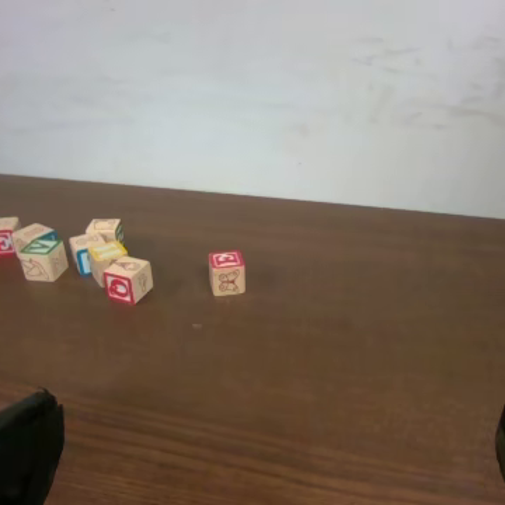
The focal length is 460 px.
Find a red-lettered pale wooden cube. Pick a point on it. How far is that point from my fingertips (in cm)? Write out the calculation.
Where the fingertips would meet: pixel (276, 418), depth ≈ 9.5 cm
Red-lettered pale wooden cube: pixel (227, 261), depth ≈ 42.1 cm
Forward = object depth − fingertip depth = 42.1 − 9.5 = 32.6 cm
Right of the fingertips ≈ -4.6 cm
Down from the fingertips ≈ -2.5 cm
Straight-line distance = √(forward² + right² + down²) = √(32.6² + (-4.6)² + (-2.5)²) = 33.0 cm
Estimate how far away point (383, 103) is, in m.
0.553
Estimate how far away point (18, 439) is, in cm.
7.9
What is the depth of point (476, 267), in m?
0.484
